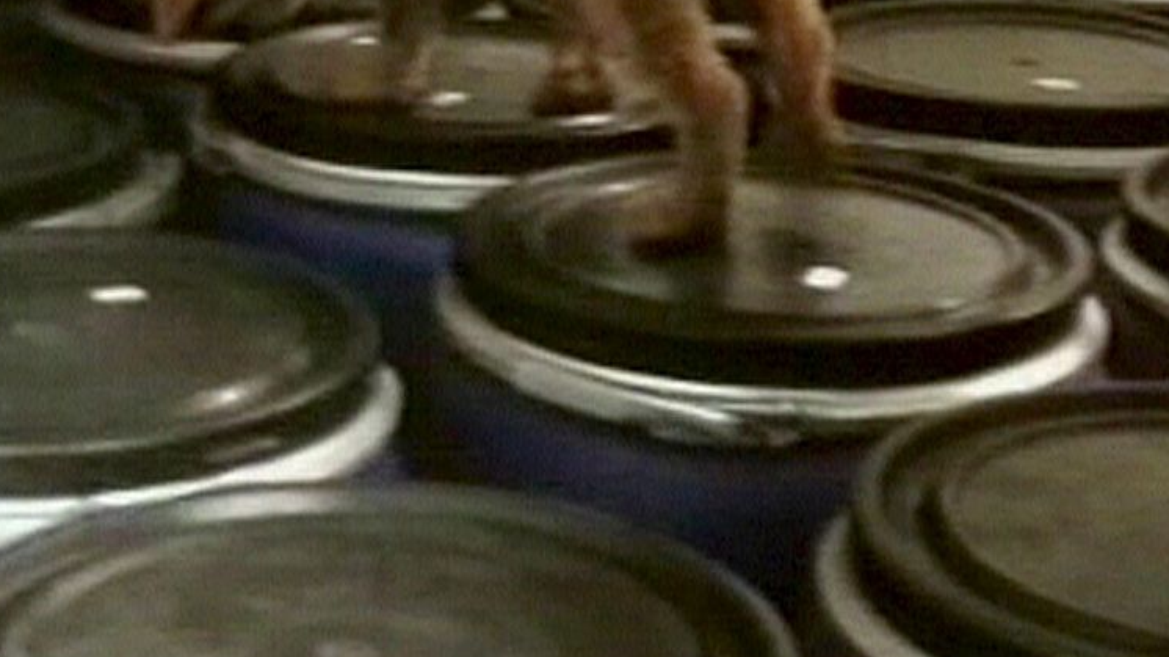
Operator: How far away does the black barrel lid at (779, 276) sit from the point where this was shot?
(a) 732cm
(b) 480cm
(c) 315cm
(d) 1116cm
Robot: c
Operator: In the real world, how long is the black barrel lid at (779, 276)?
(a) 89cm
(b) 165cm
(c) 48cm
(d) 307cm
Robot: c
